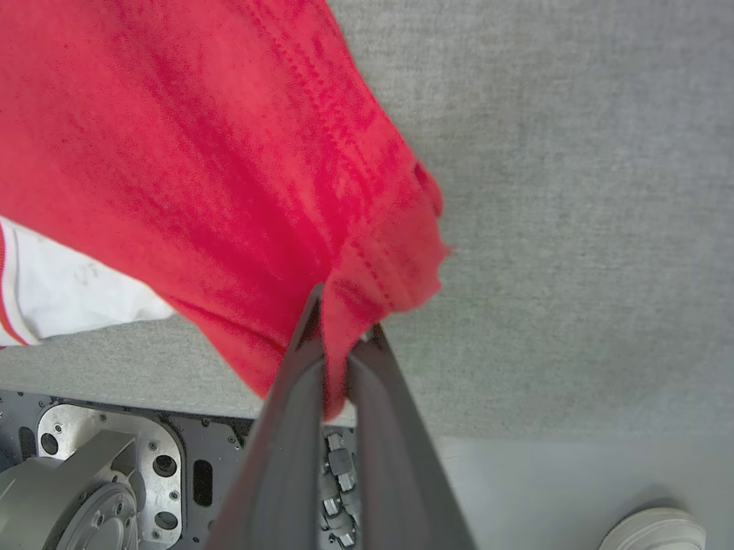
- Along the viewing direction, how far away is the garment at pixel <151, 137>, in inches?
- 4.4 in
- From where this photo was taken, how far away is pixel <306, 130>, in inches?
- 4.5 in
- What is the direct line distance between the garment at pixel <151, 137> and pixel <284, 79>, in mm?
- 46 mm
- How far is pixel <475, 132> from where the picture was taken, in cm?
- 11.8 cm
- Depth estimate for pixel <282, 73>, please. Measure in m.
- 0.110 m
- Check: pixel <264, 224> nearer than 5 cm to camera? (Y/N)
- N
